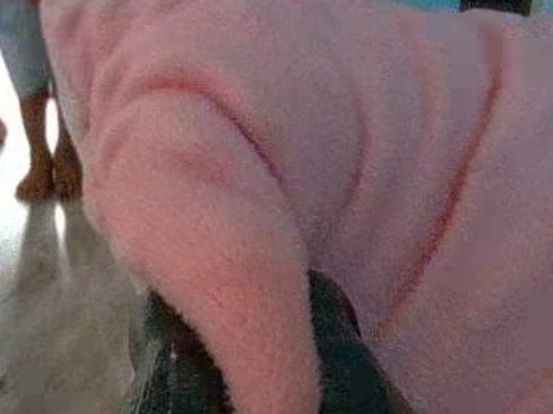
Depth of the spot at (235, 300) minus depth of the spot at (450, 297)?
Around -1.7 in
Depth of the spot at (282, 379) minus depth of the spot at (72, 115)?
Around -2.7 in
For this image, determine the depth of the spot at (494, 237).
Around 4.4 in
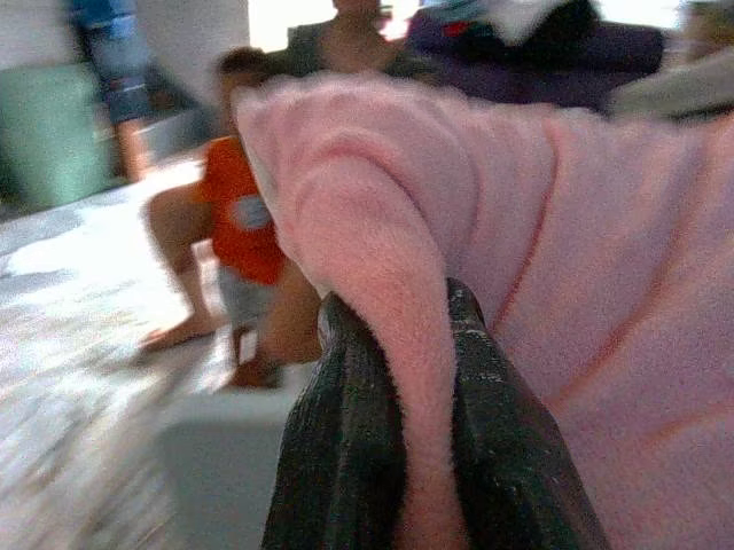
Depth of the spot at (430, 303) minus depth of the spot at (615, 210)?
Around -1.9 in
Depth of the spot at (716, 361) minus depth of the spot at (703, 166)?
Around -1.2 in
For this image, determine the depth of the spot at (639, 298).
Around 4.0 in
